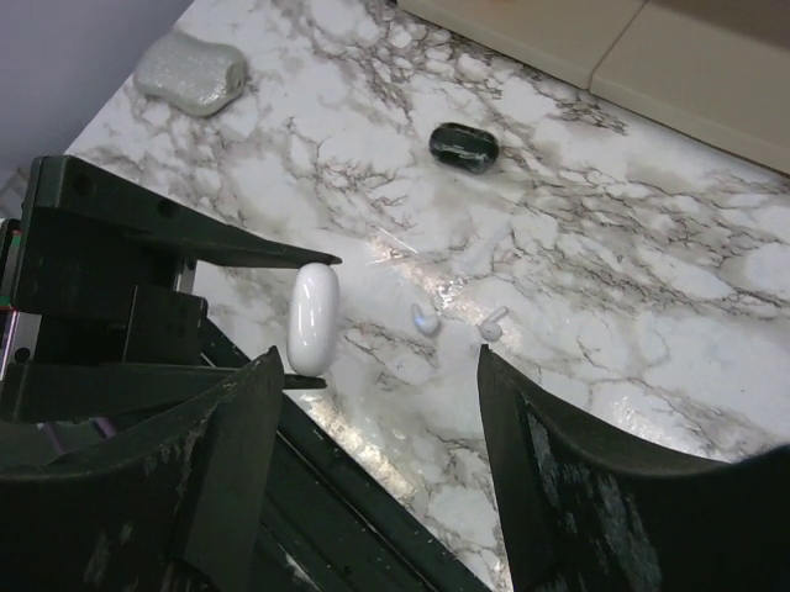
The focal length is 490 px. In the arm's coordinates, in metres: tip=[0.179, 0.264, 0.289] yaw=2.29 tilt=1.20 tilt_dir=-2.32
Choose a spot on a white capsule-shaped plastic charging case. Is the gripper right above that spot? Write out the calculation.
White capsule-shaped plastic charging case: at (316, 286)
Going straight down, the gripper lands at: (473, 420)
Offset right in the picture ≈ -0.043 m
Offset up in the picture ≈ 0.046 m
Picture right, in the arm's axes = (cos(yaw), sin(yaw)) = (cos(2.29), sin(2.29)) = (-0.659, 0.752)
Picture up, in the arm's axes = (-sin(yaw), cos(yaw)) = (-0.752, -0.659)
Move = offset right · picture right + offset up · picture up = -0.043 · (-0.659, 0.752) + 0.046 · (-0.752, -0.659) = (-0.006, -0.063) m
Goal = tip + move = (0.179, 0.264) + (-0.006, -0.063) = (0.173, 0.201) m
Length of the move = √((-0.006)² + (-0.063)²) = 0.063 m
Lined up (within 0.02 m)? 0.063 ≥ 0.02, so no
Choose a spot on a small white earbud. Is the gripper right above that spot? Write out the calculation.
Small white earbud: at (489, 329)
Going straight down, the gripper lands at: (473, 420)
Offset right in the picture ≈ 0.019 m
Offset up in the picture ≈ 0.074 m
Picture right, in the arm's axes = (cos(yaw), sin(yaw)) = (cos(2.29), sin(2.29)) = (-0.659, 0.752)
Picture up, in the arm's axes = (-sin(yaw), cos(yaw)) = (-0.752, -0.659)
Move = offset right · picture right + offset up · picture up = 0.019 · (-0.659, 0.752) + 0.074 · (-0.752, -0.659) = (-0.068, -0.034) m
Goal = tip + move = (0.179, 0.264) + (-0.068, -0.034) = (0.111, 0.230) m
Length of the move = √((-0.068)² + (-0.034)²) = 0.076 m
Lined up (within 0.02 m)? 0.076 ≥ 0.02, so no
